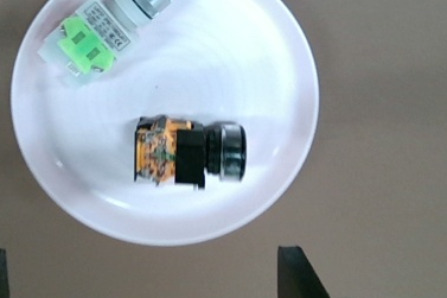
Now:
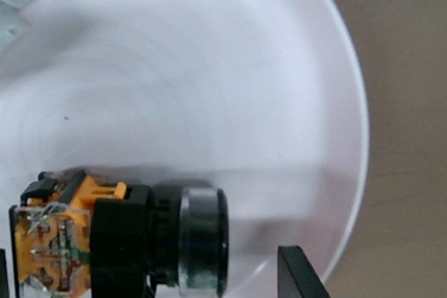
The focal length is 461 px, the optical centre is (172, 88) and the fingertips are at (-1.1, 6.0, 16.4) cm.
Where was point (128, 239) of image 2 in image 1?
[195, 148]
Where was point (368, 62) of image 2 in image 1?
[320, 60]
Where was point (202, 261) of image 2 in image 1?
[233, 161]
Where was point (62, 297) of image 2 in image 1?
[158, 179]
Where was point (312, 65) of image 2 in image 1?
[290, 62]
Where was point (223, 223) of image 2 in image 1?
[243, 143]
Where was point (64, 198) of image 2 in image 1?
[161, 127]
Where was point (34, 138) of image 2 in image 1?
[138, 97]
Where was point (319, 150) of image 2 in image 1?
[292, 107]
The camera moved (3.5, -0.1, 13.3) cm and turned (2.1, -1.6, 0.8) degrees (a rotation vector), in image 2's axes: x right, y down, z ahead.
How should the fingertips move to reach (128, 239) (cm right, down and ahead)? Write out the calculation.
Same point in image 1: (195, 148)
Lens distortion: small
With the camera's turn undone = (195, 148) rotated by (-2.1, 1.6, -0.8) degrees = (209, 165)
Disparity in x = 209 - 128 = 81 px
Pixels from centre = 209 - 172 = 37 px
Depth = (focal length · move right - pixels from centre · move ahead) / disparity = (461 · 3.5 - 37 · 13.3) / 81 = (1613.5 - 492.1) / 81 = 1121.4 / 81 = 13.8 cm
Right of the camera = (x - centre x) · depth / focal length = (128 - 172) · 13.8 / 461 = -1.3 cm
Down from the camera = (y - centre y) · depth / focal length = (239 - 88) · 13.8 / 461 = 4.5 cm
Offset = (right, down, depth) - fingertips = (-1.3, 4.5, 13.8) - (-1.1, 6.0, 16.4) = (-0.2, -1.5, -2.6) cm
Would the fingertips close on that exact spot? maybe
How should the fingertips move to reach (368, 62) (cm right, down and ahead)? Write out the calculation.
Same point in image 1: (320, 60)
Lens distortion: small
With the camera's turn undone = (320, 60) rotated by (-2.1, 1.6, -0.8) degrees = (334, 75)
Disparity in x = 334 - 368 = -34 px
Pixels from centre = 334 - 172 = 162 px
Depth = (focal length · move right - pixels from centre · move ahead) / disparity = (461 · 3.5 - 162 · 13.3) / (-34) = (1613.5 - 2154.6) / (-34) = -541.1 / (-34) = 15.9 cm
Right of the camera = (x - centre x) · depth / focal length = (368 - 172) · 15.9 / 461 = 6.8 cm
Down from the camera = (y - centre y) · depth / focal length = (62 - 88) · 15.9 / 461 = -0.9 cm
Offset = (right, down, depth) - fingertips = (6.8, -0.9, 15.9) - (-1.1, 6.0, 16.4) = (7.9, -6.9, -0.5) cm
Would the fingertips close on that exact spot? no
